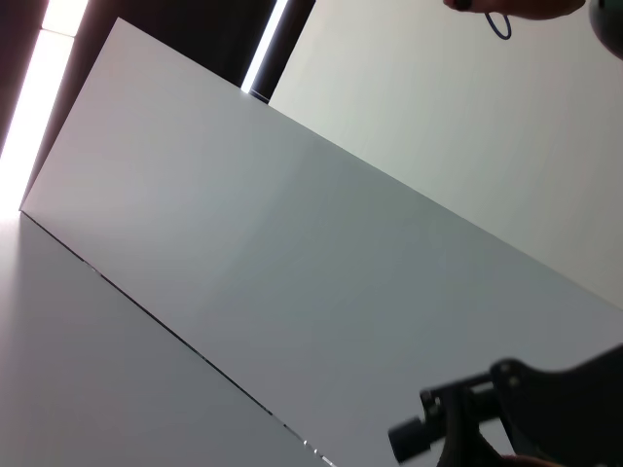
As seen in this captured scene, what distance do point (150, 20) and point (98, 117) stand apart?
221.6cm

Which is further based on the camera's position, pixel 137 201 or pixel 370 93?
pixel 370 93

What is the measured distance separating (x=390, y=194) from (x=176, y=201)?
1.155 ft

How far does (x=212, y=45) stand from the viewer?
3.160m

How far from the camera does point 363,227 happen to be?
0.848 metres

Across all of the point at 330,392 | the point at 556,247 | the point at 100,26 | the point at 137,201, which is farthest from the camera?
the point at 100,26

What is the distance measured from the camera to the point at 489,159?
5.139 feet

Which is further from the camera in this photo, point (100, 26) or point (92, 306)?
point (100, 26)

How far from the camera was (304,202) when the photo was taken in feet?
2.889

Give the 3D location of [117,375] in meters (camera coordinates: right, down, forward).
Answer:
(-0.255, 0.189, 0.811)

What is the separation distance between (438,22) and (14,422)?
1460 millimetres

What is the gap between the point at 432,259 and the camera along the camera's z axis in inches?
32.02

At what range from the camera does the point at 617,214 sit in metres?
1.441

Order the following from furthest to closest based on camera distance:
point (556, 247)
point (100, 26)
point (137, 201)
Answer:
point (100, 26)
point (556, 247)
point (137, 201)

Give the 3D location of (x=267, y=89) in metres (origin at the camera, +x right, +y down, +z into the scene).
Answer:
(-0.200, -0.773, 3.136)

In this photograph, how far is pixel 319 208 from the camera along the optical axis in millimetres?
872

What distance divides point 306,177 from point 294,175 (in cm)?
1.9

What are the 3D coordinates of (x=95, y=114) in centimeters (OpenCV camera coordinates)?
(-35.9, -20.9, 102.5)

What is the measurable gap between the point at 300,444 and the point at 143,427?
0.732 feet

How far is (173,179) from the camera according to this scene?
0.964 m

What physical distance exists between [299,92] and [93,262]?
3.436 feet

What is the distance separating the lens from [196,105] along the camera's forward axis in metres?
0.951
